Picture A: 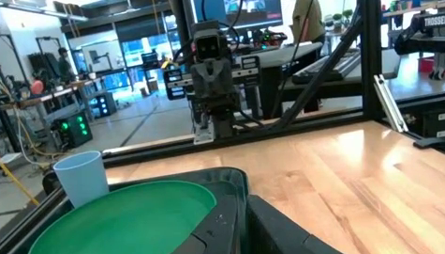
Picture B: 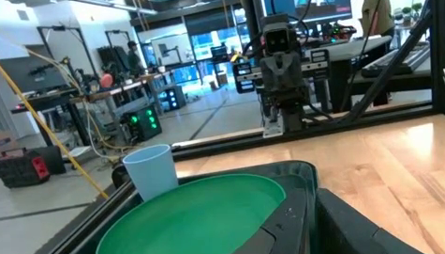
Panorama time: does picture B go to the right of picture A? no
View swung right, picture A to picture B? no
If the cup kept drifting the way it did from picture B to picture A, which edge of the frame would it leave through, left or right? left
